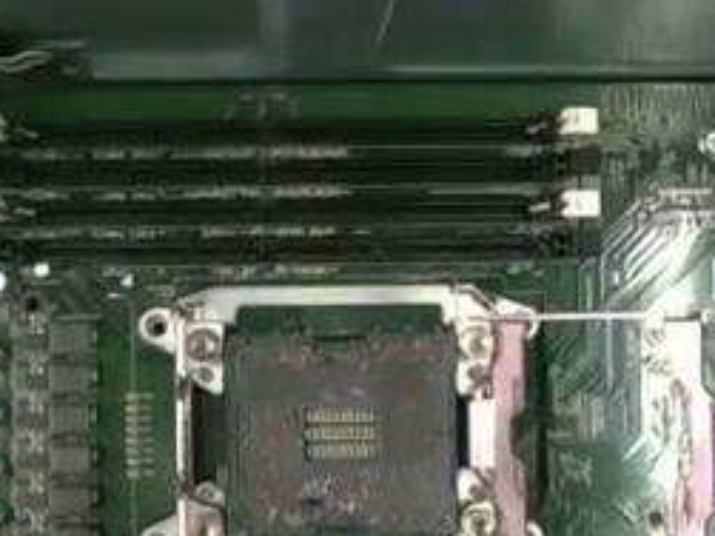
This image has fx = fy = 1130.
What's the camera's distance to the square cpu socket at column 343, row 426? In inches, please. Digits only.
11.4
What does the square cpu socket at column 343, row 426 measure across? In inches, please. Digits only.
2.3
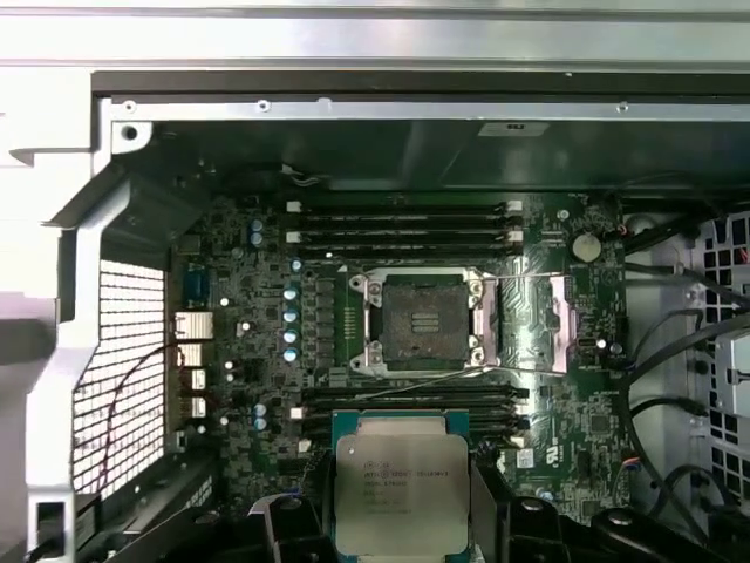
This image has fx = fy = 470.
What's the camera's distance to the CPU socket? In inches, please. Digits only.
12.6
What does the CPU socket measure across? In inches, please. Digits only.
3.6
